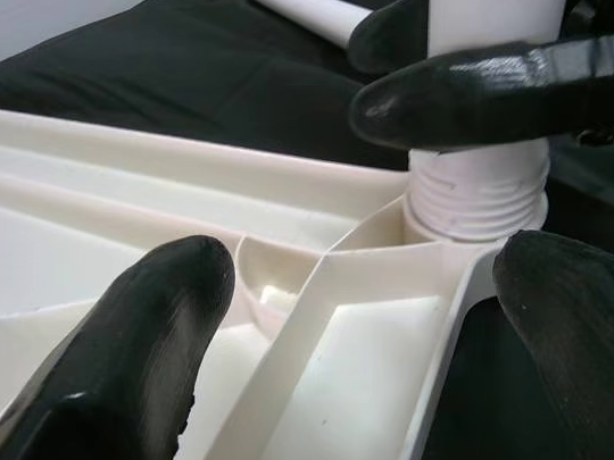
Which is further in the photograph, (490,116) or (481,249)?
(481,249)

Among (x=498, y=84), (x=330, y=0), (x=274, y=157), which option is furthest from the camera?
(x=330, y=0)

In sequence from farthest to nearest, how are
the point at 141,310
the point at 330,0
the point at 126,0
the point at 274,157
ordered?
1. the point at 126,0
2. the point at 330,0
3. the point at 274,157
4. the point at 141,310

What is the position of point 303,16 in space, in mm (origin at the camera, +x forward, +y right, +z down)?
(401, -3, -186)

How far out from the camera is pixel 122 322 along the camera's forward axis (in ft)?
0.219

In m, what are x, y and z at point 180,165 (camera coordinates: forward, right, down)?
(0.265, -0.072, -0.037)

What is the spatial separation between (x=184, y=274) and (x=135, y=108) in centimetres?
32.1

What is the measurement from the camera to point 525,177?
0.524 feet

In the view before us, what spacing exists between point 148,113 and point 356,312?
0.827ft

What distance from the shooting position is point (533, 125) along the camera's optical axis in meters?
0.117

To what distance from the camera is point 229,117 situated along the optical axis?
0.327m

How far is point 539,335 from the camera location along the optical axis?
0.269ft

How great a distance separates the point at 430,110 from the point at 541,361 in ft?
0.229

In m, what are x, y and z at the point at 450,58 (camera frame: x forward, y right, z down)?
(0.118, 0.037, -0.045)

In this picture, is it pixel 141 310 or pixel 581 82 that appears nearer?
pixel 141 310

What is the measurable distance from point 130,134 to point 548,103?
231 millimetres

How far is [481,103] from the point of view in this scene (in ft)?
0.378

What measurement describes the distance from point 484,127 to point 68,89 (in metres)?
0.397

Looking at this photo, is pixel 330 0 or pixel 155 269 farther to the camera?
pixel 330 0

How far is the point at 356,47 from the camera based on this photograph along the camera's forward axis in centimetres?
21.8

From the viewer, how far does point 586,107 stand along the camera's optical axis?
0.115 meters

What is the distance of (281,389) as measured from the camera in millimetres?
167
